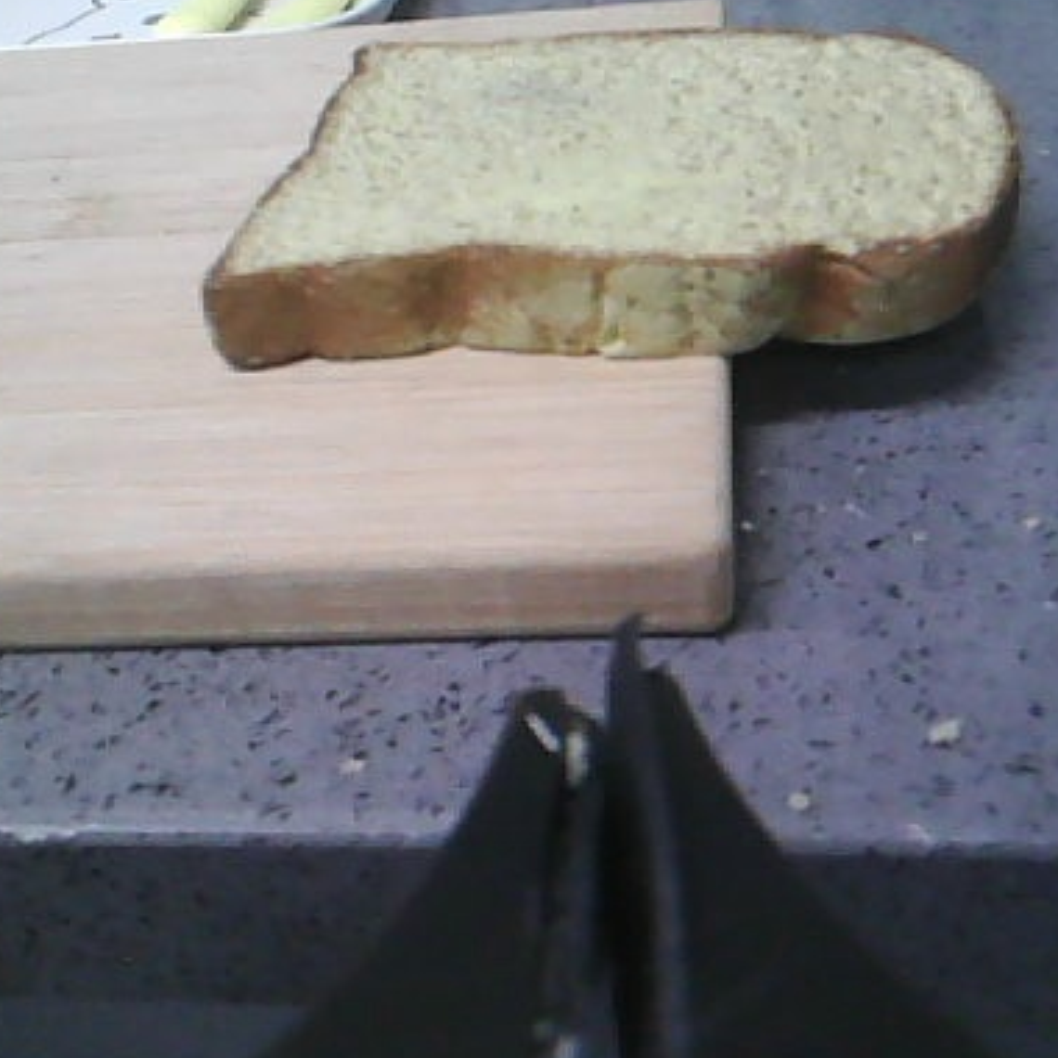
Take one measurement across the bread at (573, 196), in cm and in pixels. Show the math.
True size ≈ 14.3 cm
Endpoints: (257, 205), (1017, 184)
Size in pixels = √((1017 - 257)² + (205 - 184)²) = 760 px
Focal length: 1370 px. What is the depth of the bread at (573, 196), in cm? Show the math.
Depth = focal length · true size / size in pixels = 1370 · 14.3 / 760 = 25.8 cm
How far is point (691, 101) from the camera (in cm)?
29.1
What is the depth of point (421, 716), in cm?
19.4
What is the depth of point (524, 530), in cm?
20.4
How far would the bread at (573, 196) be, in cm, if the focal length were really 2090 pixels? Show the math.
Depth = focal length · true size / size in pixels = 2090 · 14.3 / 760 = 39.3 cm
